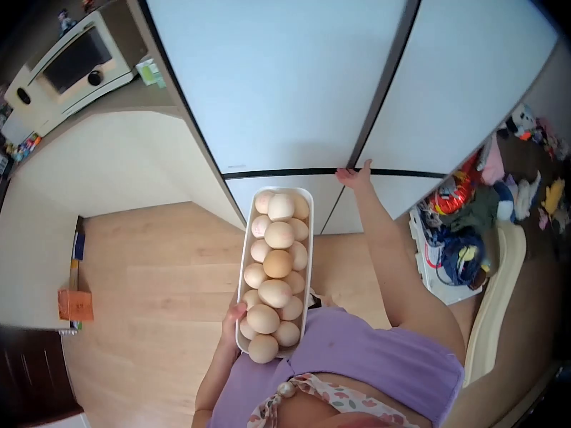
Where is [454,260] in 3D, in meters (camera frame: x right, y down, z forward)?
(0.896, 0.227, 0.893)

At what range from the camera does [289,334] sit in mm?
291

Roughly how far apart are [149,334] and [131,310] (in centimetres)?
22.2

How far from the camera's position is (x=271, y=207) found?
1.102 ft

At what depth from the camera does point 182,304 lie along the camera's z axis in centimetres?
126.7

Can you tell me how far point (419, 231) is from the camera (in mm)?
1010

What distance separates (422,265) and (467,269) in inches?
12.02

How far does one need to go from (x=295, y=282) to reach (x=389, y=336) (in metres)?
0.16

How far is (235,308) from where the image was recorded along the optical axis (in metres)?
0.30

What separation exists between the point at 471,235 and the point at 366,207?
901 mm

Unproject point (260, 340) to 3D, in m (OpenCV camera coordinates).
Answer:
(-0.036, 0.177, 0.271)

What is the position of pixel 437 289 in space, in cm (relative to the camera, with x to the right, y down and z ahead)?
(80.6, 38.4, 90.3)

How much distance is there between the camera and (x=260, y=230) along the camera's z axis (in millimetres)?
346

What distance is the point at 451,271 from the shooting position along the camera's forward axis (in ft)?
2.91

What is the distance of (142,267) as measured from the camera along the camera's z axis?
1324 mm

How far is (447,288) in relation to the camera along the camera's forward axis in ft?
2.92

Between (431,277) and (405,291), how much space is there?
0.92 m
